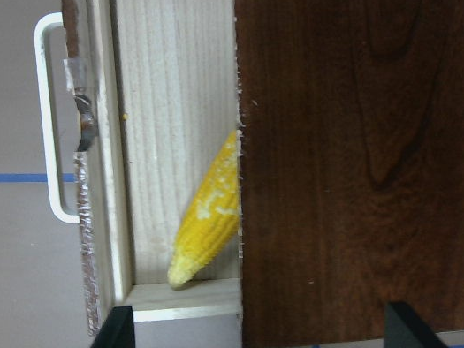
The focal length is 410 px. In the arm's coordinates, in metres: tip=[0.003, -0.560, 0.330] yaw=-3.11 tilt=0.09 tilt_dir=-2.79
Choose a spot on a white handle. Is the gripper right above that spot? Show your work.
White handle: at (49, 22)
Spot straight below the gripper: (222, 220)
Gap right in the picture ~ -0.129 m
Gap up in the picture ~ 0.157 m
Picture right, in the arm's axes = (cos(yaw), sin(yaw)) = (cos(-3.11), sin(-3.11)) = (-1.000, -0.032)
Picture up, in the arm's axes = (-sin(yaw), cos(yaw)) = (0.032, -1.000)
Move = gap right * picture right + gap up * picture up = -0.129 * (-1.000, -0.032) + 0.157 * (0.032, -1.000) = (0.134, -0.153) m
New position = tip + move = (0.003, -0.560) + (0.134, -0.153) = (0.137, -0.713) m
Distance to move = sqrt(0.134**2 + (-0.153)**2) = 0.203 m
Lined up (within 0.02 m)? 0.203 >= 0.02, so no
